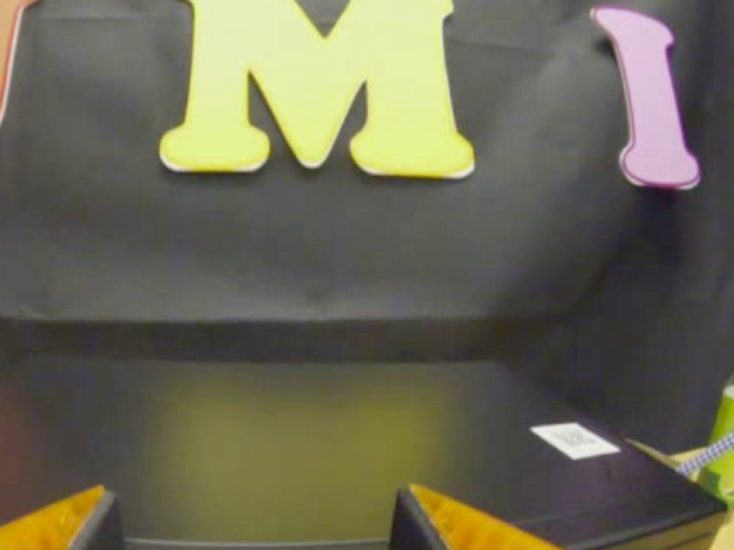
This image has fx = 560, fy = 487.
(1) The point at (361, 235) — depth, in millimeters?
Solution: ~576 mm.
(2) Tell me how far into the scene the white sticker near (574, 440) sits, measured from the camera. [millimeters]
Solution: ~226 mm.
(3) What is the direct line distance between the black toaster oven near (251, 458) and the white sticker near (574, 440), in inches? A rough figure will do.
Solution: ~6 in.
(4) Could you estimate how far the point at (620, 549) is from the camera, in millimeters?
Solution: ~147 mm.
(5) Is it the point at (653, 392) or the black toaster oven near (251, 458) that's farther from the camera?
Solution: The point at (653, 392).
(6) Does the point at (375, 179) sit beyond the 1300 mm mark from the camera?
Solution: No.
